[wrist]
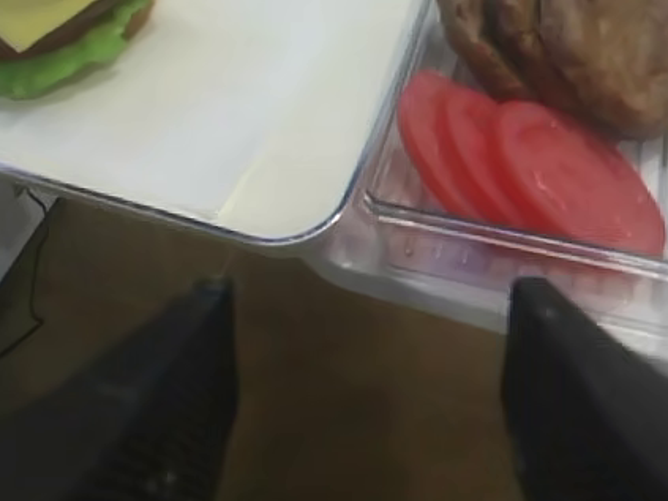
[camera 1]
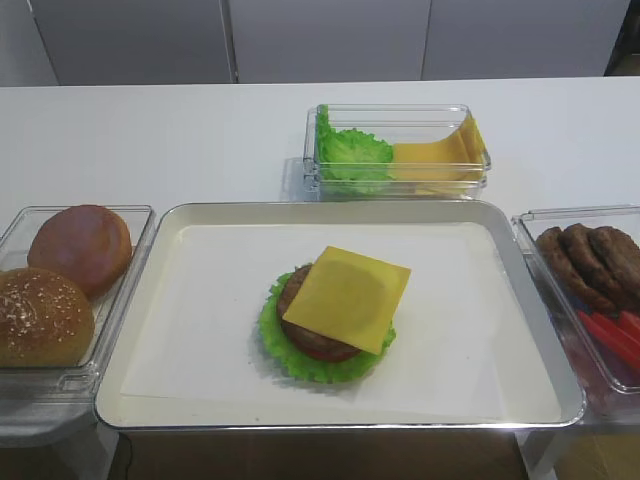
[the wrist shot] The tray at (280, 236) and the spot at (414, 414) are 83 cm apart.
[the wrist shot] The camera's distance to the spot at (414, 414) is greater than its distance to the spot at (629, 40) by 78 cm.
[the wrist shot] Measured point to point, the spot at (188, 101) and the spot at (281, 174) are 6 cm apart.
